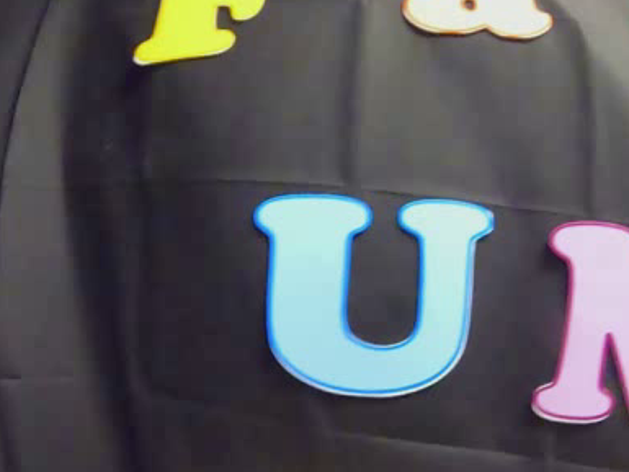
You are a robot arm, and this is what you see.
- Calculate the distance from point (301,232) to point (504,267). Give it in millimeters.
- 293 mm
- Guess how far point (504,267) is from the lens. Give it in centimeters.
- 70.1 cm
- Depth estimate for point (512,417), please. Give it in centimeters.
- 66.7 cm
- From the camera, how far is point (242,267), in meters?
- 0.779 m
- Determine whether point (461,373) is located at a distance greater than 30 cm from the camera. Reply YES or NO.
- YES
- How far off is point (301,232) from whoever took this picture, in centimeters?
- 76.4 cm
